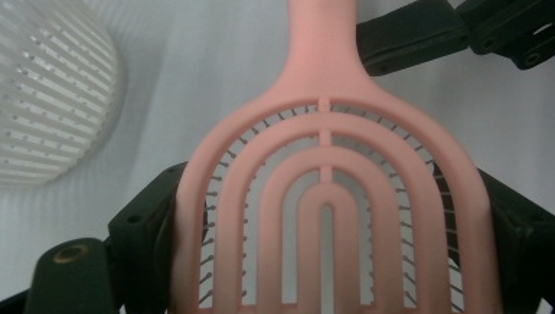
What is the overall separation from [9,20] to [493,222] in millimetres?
177

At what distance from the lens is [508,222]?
0.201 feet

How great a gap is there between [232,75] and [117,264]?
0.155 m

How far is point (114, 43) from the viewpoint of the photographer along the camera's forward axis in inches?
8.33

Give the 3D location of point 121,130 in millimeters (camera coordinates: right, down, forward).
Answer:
(-98, -17, 199)

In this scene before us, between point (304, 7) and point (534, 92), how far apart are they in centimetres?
19.0

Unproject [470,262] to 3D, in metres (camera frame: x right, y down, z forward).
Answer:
(0.041, 0.023, 0.065)

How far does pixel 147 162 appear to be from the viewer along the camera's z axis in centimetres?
19.4

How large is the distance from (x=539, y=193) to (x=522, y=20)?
12.4 centimetres

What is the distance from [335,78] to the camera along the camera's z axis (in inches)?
2.99

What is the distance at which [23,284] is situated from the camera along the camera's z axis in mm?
185

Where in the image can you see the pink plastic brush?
(327, 223)

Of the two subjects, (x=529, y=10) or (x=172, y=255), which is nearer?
(x=172, y=255)

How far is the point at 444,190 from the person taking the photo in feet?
0.236

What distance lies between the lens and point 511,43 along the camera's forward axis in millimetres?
117

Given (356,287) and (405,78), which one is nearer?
(356,287)

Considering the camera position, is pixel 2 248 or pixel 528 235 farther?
pixel 2 248

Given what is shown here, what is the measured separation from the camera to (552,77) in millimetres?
192
